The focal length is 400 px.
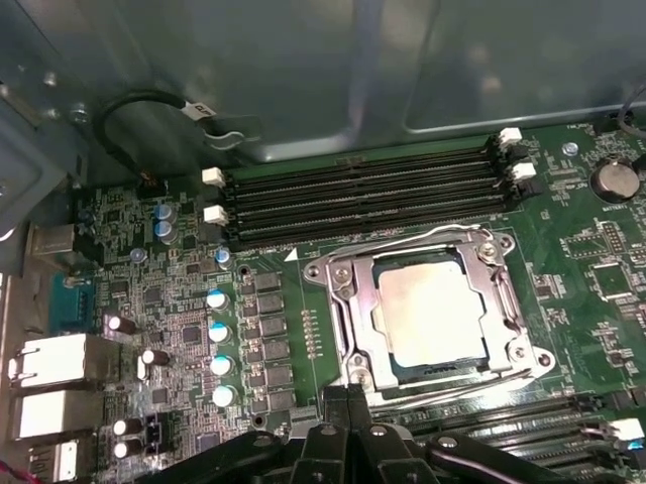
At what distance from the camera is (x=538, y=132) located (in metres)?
0.22

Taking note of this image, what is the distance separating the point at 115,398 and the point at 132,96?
0.12m

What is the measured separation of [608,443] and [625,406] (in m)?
0.02

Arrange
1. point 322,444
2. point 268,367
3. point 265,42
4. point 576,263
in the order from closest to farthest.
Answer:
point 322,444, point 265,42, point 268,367, point 576,263

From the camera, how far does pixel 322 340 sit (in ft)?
0.58

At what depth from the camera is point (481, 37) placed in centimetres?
15.6

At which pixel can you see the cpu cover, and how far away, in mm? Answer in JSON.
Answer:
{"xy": [505, 292], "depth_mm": 180}

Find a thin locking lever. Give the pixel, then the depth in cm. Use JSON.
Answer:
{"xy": [403, 239], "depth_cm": 19.2}

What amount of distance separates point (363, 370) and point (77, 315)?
0.13m

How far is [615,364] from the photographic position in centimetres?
17.3

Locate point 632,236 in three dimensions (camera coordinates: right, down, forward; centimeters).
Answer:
(15.4, -0.5, 19.6)

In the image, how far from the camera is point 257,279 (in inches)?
7.13

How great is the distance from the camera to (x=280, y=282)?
0.19m

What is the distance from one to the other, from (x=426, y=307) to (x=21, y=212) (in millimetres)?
163

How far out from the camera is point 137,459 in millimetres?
160

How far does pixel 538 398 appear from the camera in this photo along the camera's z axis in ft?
0.55

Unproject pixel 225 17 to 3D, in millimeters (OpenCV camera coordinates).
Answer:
(-32, -77, 133)

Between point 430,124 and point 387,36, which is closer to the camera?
point 387,36

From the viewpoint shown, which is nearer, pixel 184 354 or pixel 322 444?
pixel 322 444
